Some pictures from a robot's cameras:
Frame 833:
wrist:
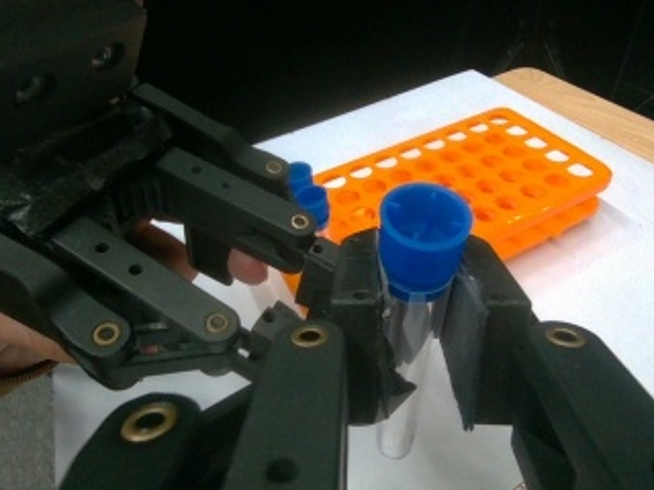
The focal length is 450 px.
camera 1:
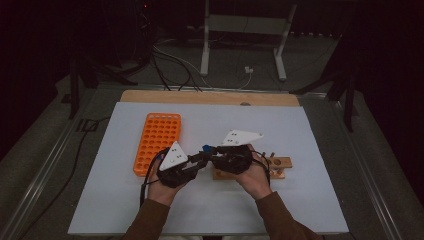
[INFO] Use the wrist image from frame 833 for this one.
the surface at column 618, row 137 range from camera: 43.4 cm.
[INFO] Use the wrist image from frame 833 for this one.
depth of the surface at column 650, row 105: 128.3 cm.
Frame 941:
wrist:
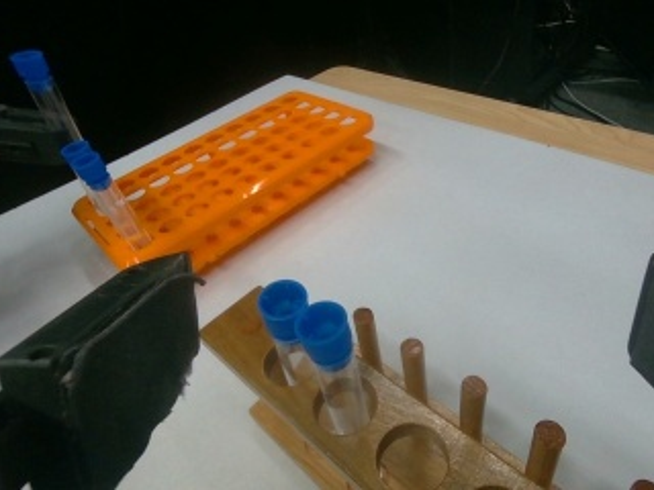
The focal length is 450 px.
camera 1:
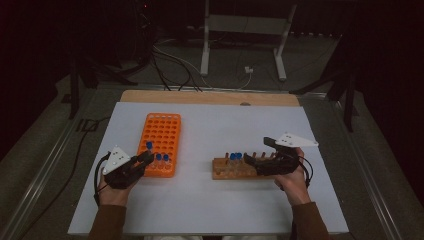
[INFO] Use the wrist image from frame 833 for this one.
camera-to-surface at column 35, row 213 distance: 11.1 cm.
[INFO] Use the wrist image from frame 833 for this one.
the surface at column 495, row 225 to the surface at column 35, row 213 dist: 24.4 cm.
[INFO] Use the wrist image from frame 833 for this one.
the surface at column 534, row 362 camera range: 6.3 cm.
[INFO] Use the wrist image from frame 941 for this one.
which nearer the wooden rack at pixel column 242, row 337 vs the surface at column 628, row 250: The wooden rack at pixel column 242, row 337.
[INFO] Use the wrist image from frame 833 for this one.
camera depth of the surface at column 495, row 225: 27.9 cm.
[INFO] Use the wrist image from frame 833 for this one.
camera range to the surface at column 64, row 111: 12.3 cm.
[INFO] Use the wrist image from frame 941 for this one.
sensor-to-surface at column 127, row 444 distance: 6.8 cm.
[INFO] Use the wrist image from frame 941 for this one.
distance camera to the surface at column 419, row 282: 30.5 cm.
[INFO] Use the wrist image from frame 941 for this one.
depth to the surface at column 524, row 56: 144.1 cm.
